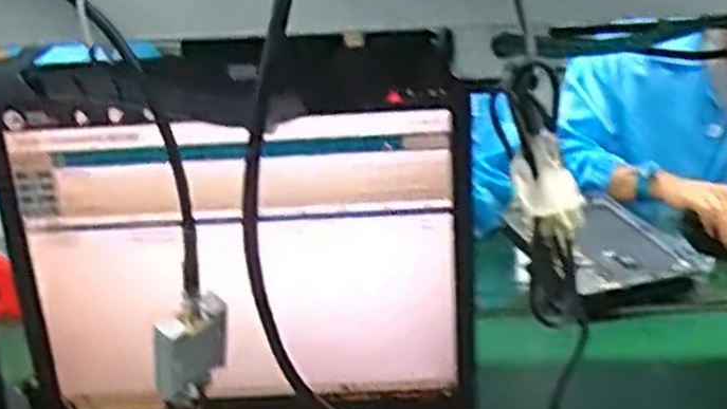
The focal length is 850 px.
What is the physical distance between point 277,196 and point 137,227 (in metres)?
0.112

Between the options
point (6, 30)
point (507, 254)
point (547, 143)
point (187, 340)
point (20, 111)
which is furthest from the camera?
point (507, 254)

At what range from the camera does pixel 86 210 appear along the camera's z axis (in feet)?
2.164

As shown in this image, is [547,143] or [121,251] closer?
[547,143]

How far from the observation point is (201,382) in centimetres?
38.4

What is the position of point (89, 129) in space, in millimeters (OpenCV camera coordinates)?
(-205, -56, 637)

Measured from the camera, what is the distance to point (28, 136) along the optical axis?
625mm

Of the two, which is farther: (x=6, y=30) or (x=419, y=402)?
(x=419, y=402)

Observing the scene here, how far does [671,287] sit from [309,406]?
516mm

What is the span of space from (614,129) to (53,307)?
958 millimetres

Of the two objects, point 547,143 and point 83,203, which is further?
point 83,203

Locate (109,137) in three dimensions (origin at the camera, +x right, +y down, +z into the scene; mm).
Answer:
(-193, -50, 645)

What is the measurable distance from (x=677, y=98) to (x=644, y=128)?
0.075 meters

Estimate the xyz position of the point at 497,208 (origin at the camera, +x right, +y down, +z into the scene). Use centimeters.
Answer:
(20.4, 0.7, 128.1)

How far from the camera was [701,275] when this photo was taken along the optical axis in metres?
1.019

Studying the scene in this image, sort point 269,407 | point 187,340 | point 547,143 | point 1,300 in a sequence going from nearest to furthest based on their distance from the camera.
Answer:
1. point 547,143
2. point 187,340
3. point 269,407
4. point 1,300

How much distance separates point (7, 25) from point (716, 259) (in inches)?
36.75

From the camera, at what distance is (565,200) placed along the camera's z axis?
0.271 metres

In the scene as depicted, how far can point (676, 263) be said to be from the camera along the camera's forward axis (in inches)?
39.73

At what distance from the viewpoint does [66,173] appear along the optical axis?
2.120 ft

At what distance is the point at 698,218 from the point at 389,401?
1.994ft

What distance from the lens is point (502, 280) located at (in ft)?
4.167

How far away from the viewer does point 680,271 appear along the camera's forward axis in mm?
1003
